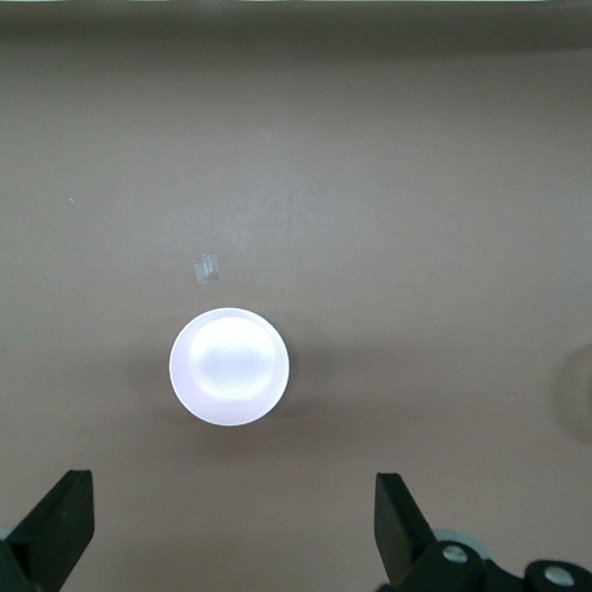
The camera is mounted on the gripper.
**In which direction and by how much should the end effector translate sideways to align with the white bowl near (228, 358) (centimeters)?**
left 3.1 centimetres

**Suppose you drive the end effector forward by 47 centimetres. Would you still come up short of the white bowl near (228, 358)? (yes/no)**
no

